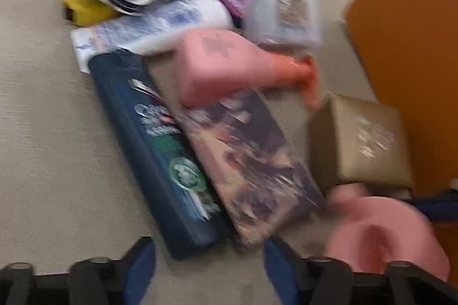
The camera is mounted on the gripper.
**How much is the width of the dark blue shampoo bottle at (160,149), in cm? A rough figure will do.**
Approx. 4 cm

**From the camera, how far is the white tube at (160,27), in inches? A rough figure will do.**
Approx. 10 in

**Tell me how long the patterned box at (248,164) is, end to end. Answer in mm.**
Approx. 87 mm

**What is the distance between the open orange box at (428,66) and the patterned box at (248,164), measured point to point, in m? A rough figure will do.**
Approx. 0.15 m

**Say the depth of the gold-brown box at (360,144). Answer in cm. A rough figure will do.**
Approx. 21 cm

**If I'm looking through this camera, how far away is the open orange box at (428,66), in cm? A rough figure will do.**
Approx. 22 cm

